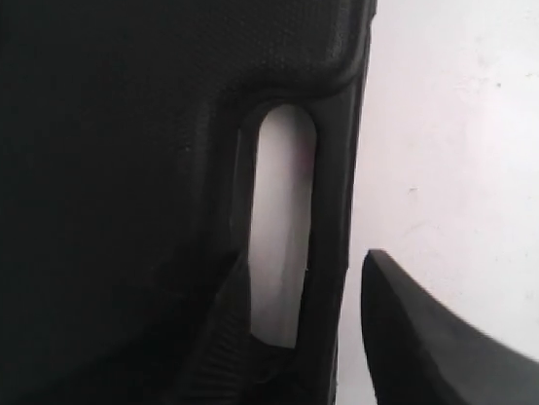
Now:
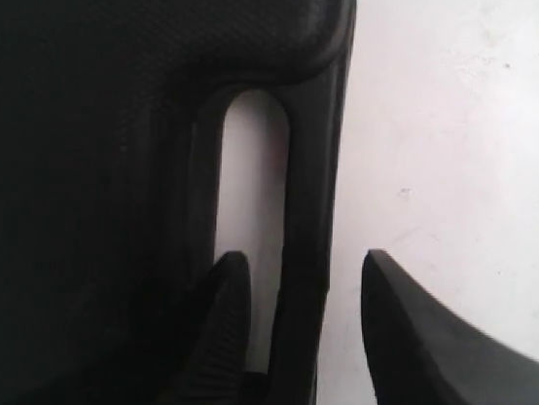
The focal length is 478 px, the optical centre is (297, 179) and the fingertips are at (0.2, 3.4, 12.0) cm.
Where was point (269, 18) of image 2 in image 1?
[302, 48]
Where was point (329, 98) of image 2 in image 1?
[348, 111]
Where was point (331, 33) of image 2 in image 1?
[350, 60]
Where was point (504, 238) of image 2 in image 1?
[499, 230]
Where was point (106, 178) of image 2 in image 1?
[169, 174]
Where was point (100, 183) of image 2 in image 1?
[165, 178]
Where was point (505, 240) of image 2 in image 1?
[500, 232]
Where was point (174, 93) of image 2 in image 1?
[226, 105]
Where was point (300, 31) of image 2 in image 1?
[326, 58]
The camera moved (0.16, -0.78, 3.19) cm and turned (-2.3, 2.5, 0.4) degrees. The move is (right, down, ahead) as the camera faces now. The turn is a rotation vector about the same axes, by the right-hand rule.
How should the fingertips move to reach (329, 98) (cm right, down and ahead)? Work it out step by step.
Match in image 1: (348, 111)
Lens distortion: small
Corrected for the turn = (348, 111) rotated by (2.3, -2.5, -0.4) degrees = (327, 91)
Parallax in y = 91 - 98 = -7 px, too small to triangulate
Depth by eye: about 12.4 cm
Right of the camera = (x - centre x) * depth / focal length = (329 - 297) * 12.4 / 478 = 0.8 cm
Down from the camera = (y - centre y) * depth / focal length = (98 - 179) * 12.4 / 478 = -2.1 cm
Offset = (right, down, depth) - fingertips = (0.8, -2.1, 12.4) - (0.2, 3.4, 12.0) = (0.6, -5.5, 0.4) cm
If I closed now, would that point be between the fingertips? no
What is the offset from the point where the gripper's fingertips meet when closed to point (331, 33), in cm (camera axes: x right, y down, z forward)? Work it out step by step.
Match in image 1: (350, 60)
Lens distortion: small
Corrected for the turn = (350, 60) rotated by (2.3, -2.5, -0.4) degrees = (329, 40)
Parallax in y = 40 - 33 = 7 px, too small to triangulate
Depth by eye: about 10.8 cm
Right of the camera = (x - centre x) * depth / focal length = (331 - 297) * 10.8 / 478 = 0.8 cm
Down from the camera = (y - centre y) * depth / focal length = (33 - 179) * 10.8 / 478 = -3.3 cm
Offset = (right, down, depth) - fingertips = (0.8, -3.3, 10.8) - (0.2, 3.4, 12.0) = (0.6, -6.7, -1.2) cm
If I closed now, would that point be between the fingertips? no
